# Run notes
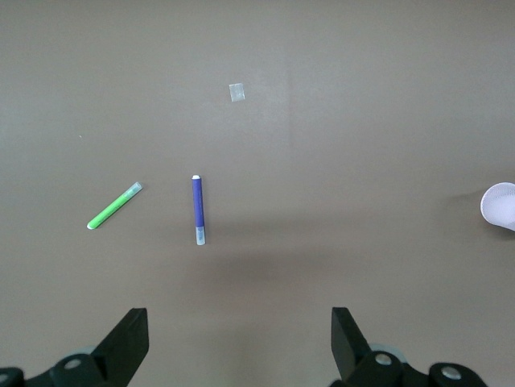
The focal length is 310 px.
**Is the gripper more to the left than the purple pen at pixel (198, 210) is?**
no

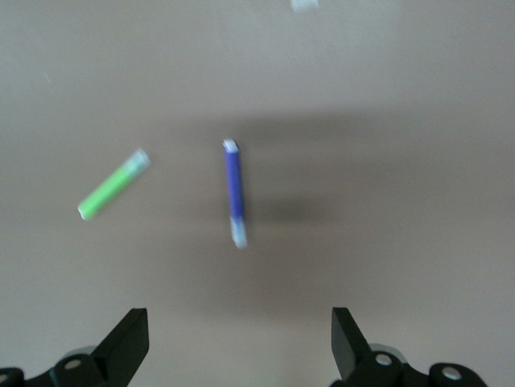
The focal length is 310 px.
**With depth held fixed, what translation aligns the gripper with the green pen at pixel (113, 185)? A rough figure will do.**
left 177 mm, up 57 mm

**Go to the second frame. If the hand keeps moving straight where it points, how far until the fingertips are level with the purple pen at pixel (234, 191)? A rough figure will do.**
about 213 mm

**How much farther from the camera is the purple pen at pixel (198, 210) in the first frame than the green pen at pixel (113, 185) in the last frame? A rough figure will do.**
191 mm

